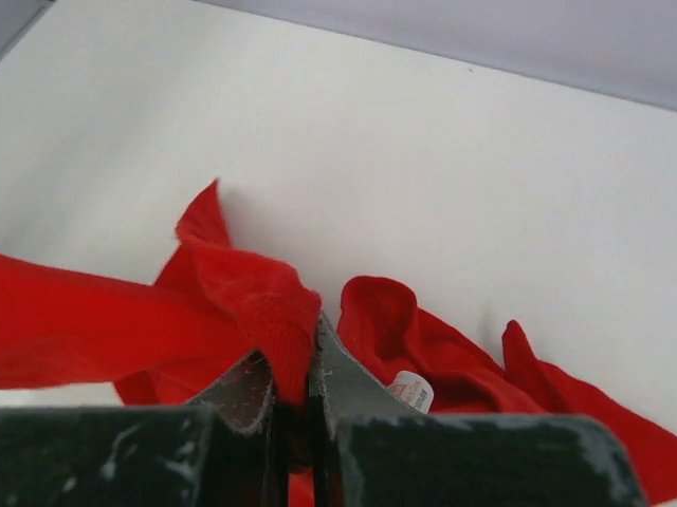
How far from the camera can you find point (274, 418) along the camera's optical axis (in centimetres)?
6.7

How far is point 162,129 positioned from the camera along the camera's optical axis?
19.01 inches

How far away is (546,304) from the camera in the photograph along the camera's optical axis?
0.38 m

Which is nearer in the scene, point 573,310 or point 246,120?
point 573,310

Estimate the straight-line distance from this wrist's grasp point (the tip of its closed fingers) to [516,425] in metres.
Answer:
0.12

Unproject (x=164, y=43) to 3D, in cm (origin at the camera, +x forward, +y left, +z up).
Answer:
(54.4, 21.2, 25.5)

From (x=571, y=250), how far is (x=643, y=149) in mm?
132

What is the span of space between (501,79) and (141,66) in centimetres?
40.8

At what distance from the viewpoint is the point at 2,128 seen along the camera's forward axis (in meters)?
0.50

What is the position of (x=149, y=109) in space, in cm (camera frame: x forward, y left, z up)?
(49.8, 21.1, 16.1)

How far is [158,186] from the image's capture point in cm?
45.1

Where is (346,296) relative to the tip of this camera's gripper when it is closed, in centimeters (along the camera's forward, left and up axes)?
(20.4, -1.7, -1.1)

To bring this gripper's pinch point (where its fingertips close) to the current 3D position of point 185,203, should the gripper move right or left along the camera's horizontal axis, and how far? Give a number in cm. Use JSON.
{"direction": "left", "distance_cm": 13.8}

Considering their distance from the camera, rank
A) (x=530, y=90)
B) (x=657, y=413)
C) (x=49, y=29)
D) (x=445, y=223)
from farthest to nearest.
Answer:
(x=49, y=29) > (x=530, y=90) > (x=445, y=223) > (x=657, y=413)

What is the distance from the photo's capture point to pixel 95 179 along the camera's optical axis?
46.1cm

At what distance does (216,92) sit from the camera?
0.50 metres

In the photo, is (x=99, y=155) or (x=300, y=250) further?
(x=99, y=155)

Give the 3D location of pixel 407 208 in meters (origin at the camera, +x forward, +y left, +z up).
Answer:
(0.421, -0.062, 0.041)

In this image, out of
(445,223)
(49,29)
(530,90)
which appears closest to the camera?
(445,223)

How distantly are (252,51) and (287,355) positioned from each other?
504mm

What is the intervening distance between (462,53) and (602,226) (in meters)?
0.24

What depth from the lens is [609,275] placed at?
1.258ft

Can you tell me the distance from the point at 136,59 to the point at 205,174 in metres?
0.21

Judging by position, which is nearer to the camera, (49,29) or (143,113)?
(143,113)

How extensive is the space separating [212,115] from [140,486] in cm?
50.1

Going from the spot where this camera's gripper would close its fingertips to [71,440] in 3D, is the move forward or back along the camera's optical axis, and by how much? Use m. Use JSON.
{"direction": "back", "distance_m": 0.117}

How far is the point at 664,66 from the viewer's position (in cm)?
44.0
